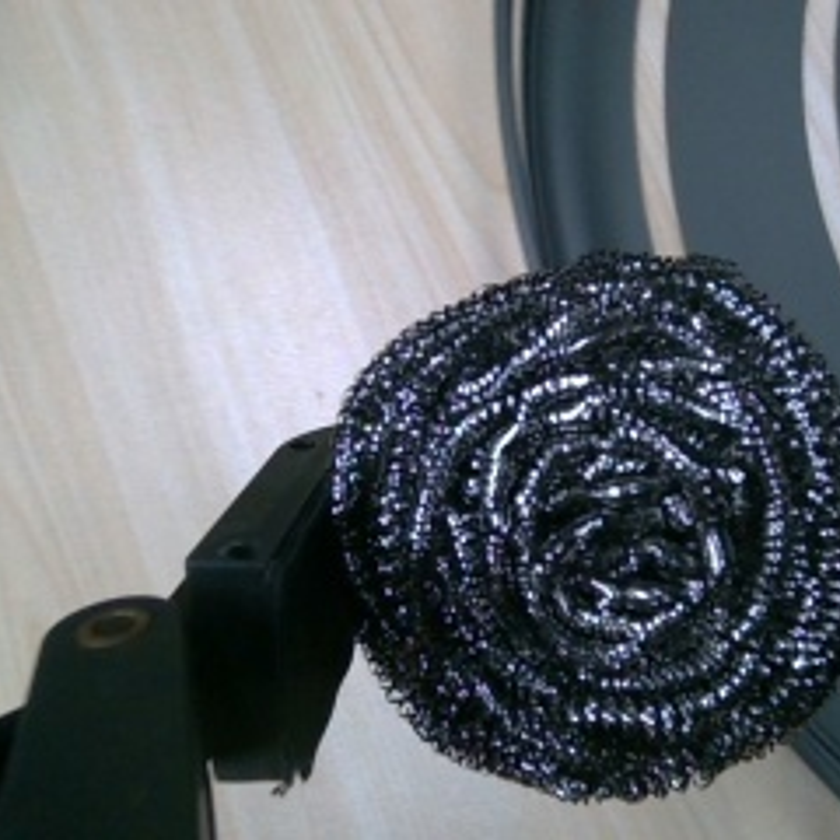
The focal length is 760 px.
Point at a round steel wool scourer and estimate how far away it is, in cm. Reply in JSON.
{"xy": [607, 502], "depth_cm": 6.0}
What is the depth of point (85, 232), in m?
0.22
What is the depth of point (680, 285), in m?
0.06
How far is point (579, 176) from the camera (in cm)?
18.9
